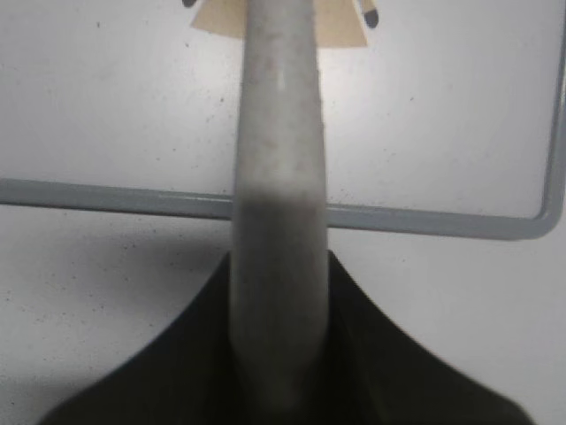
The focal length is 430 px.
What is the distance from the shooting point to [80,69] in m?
0.147

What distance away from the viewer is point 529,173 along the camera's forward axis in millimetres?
155

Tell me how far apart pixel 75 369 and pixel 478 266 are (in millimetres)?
154

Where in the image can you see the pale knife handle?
(278, 176)

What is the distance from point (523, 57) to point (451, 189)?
0.170 feet

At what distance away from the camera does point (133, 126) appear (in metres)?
0.149

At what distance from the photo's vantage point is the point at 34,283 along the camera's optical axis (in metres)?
0.158

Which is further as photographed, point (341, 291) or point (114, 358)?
point (114, 358)

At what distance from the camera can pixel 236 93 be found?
0.149 metres

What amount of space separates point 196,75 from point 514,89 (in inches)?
4.33

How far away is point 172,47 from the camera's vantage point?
0.482 ft

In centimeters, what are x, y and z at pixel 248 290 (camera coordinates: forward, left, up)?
(8.8, 0.7, -1.9)

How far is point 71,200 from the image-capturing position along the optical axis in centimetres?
15.0

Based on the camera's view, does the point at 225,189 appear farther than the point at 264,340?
Yes

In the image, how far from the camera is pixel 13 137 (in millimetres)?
148

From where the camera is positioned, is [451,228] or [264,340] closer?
[264,340]

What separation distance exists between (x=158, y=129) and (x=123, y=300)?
0.064m

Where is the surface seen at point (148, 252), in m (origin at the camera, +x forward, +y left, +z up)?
(0.159, 0.050, -0.021)
